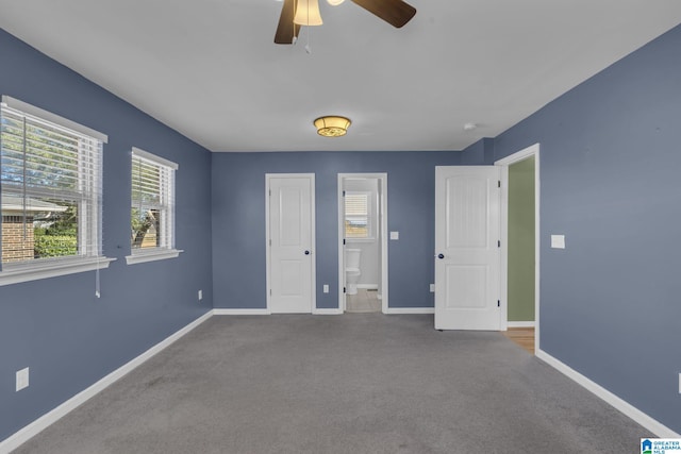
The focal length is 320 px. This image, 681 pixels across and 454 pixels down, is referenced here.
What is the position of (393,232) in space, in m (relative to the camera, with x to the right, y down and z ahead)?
(0.79, 0.08, 4.77)

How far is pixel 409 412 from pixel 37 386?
7.91 feet

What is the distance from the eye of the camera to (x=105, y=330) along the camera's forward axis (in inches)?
101

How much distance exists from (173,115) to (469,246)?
142 inches

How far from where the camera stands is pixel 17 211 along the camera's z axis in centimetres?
192

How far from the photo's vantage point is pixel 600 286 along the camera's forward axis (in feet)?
7.86

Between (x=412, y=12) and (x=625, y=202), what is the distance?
1992mm

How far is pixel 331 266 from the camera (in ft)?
15.6

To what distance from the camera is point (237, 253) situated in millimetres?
4750

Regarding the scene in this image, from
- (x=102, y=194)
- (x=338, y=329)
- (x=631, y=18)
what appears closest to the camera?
(x=631, y=18)

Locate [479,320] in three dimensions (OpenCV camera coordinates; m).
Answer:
(1.71, 1.15, 3.93)

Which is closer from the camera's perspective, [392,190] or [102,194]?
[102,194]

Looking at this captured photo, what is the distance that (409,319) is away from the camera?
4422 mm

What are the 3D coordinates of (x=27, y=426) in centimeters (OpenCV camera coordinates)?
(-191, 122, 194)

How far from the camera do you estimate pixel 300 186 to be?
4746mm

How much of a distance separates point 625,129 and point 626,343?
4.82 feet

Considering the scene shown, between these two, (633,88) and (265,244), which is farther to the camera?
(265,244)

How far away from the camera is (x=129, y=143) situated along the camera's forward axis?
9.48 ft

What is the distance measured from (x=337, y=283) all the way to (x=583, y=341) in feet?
9.71

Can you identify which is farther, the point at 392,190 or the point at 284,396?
the point at 392,190

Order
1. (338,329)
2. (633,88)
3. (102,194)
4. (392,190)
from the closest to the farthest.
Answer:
1. (633,88)
2. (102,194)
3. (338,329)
4. (392,190)

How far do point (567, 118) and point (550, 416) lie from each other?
2.32 meters

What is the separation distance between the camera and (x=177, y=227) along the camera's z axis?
3.80 m
